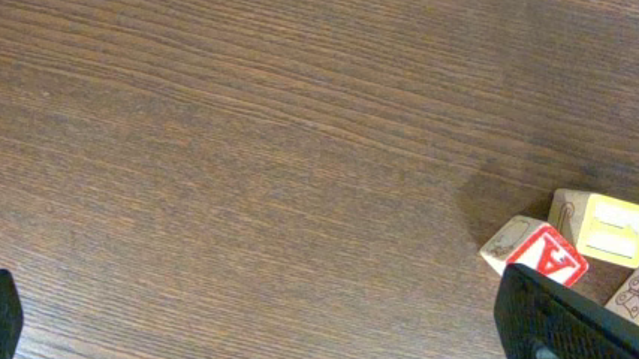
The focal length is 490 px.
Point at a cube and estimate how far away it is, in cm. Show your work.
Position in the image: (600, 223)
Edges: (590, 257), (606, 196)
Apparent span = sqrt((606 - 590)^2 + (257 - 196)^2) = 63 px
Physical span ≈ 3.0 cm
Depth = focal length * physical span / apparent span = 490 * 3.0 / 63 = 23.3 cm
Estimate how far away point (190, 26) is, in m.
0.282
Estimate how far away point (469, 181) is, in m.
0.267
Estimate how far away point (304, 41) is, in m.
0.278
